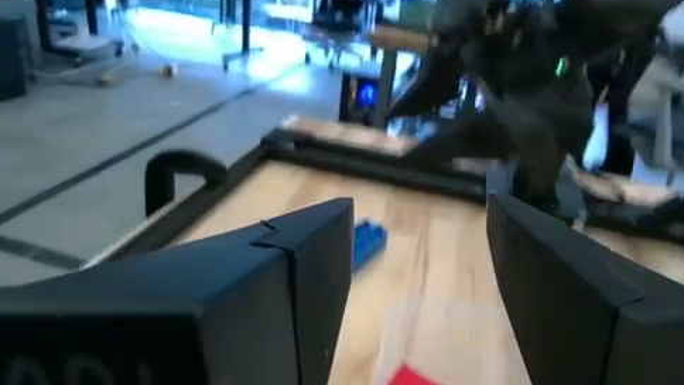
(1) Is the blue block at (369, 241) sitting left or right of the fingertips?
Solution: left
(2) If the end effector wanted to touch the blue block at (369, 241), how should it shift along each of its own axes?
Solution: left 2.0 cm / down 20.3 cm / forward 30.3 cm
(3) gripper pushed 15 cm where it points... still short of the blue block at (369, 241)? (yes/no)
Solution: yes
